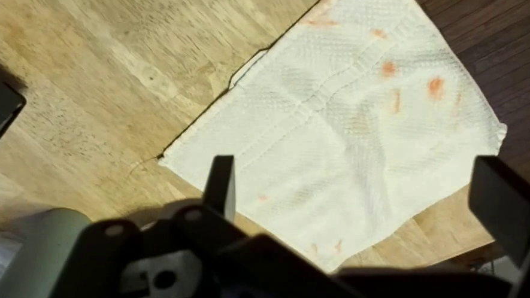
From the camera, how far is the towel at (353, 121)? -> 42.2 centimetres
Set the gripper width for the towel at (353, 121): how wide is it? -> 27.5 centimetres
